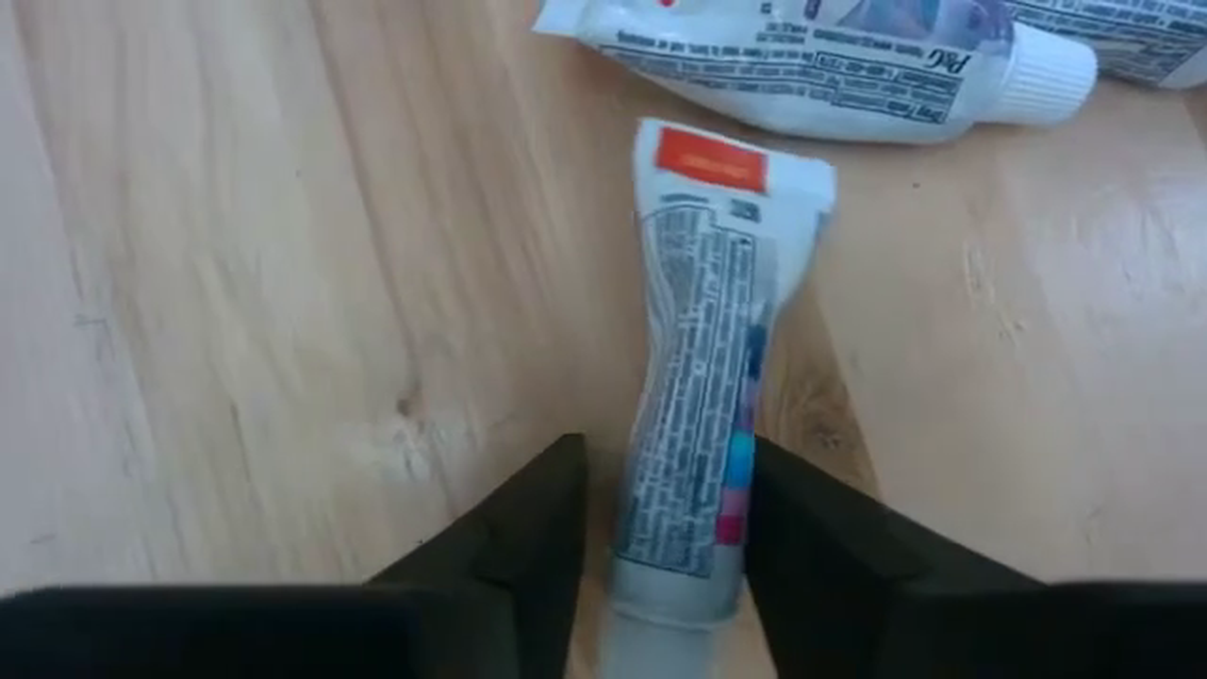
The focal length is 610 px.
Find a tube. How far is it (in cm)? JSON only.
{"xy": [832, 68], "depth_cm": 10.8}
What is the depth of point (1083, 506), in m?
0.116
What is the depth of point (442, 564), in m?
0.061
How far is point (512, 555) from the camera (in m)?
0.063
